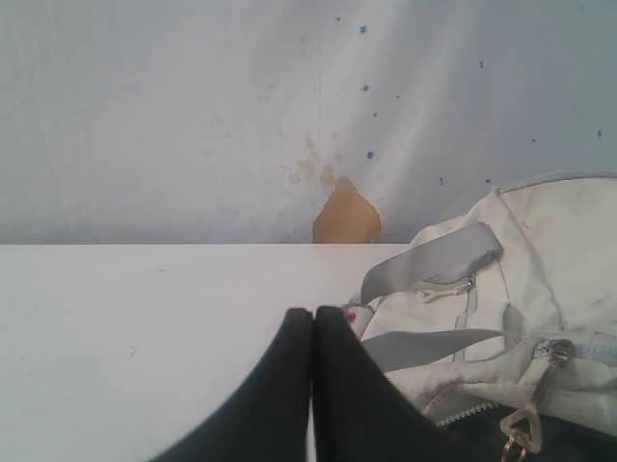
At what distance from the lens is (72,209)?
834 mm

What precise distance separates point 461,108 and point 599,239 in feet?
1.056

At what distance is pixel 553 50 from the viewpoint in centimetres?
68.7

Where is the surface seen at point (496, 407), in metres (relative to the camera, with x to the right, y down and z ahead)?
(0.113, 0.118, 0.286)

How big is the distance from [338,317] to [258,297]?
21.03 inches

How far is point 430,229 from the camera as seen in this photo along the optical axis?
0.659m

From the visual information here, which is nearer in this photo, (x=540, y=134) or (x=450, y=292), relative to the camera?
(x=450, y=292)

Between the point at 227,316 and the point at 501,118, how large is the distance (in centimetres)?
50.5

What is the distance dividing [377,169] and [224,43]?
0.310 m

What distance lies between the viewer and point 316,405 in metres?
0.099

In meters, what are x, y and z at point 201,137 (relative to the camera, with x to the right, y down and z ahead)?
(-0.171, -0.118, 0.772)

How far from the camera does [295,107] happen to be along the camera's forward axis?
74.7 centimetres

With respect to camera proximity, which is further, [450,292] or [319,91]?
[319,91]

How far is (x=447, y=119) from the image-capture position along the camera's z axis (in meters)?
0.741

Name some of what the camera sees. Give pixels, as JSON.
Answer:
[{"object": "bag", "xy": [500, 289]}]

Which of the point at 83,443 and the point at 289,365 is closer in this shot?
the point at 289,365

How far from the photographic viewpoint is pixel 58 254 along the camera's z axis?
30.93 inches

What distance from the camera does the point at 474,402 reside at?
28.8 cm
